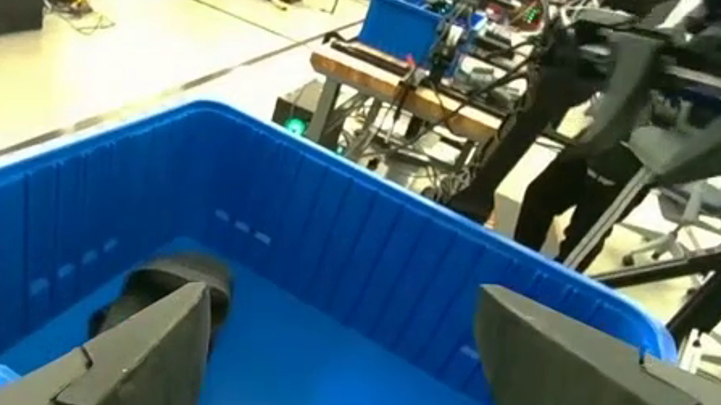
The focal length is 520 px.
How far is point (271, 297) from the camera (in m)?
0.669
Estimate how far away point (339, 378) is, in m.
0.591
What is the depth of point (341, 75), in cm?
179.1
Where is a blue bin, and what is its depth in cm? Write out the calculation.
Location: (402, 23)
Endpoints: (368, 11), (436, 32)
Span in pixels = √((436 - 368)² + (32 - 11)²) = 71 px
Real span ≈ 27.8 cm
Depth = focal length · real span / span in pixels = 520 · 27.8 / 71 = 203.6 cm
